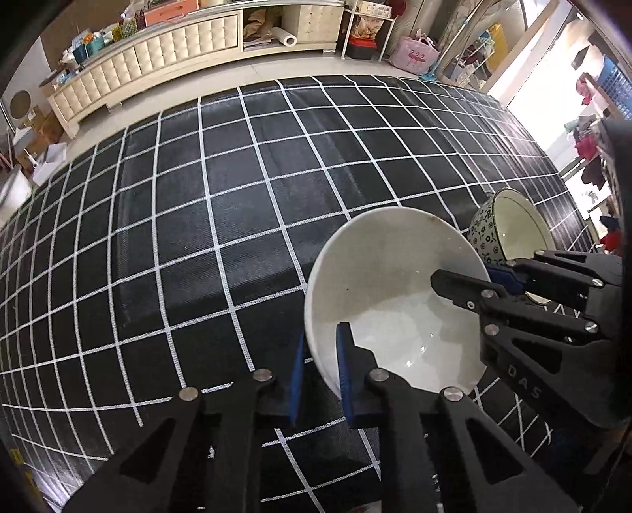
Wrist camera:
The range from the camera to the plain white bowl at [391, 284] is 14.9 centimetres.
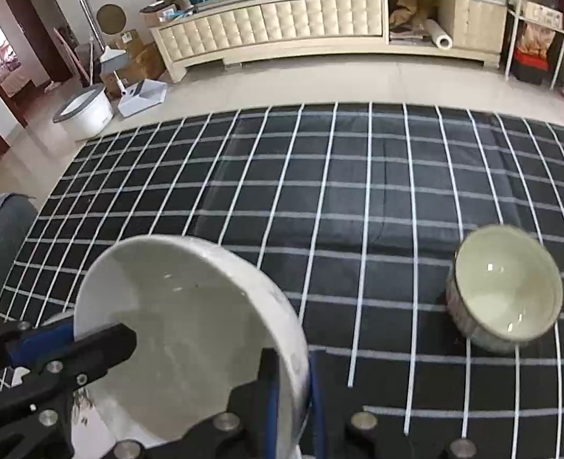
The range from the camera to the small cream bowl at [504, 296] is 22.9 centimetres.
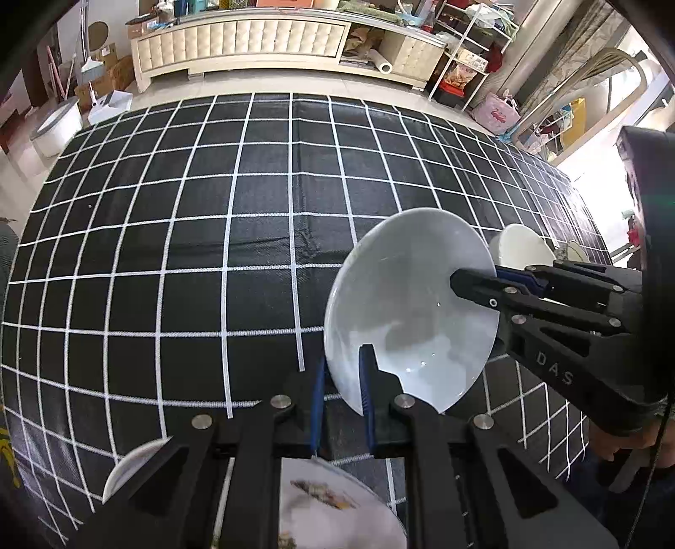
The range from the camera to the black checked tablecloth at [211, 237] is 16.9 centimetres.
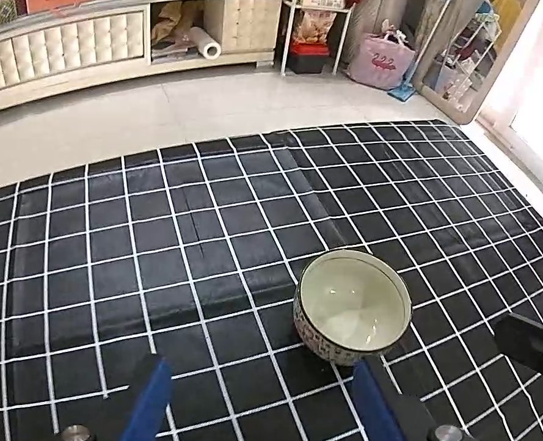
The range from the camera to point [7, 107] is 123.4 centimetres.
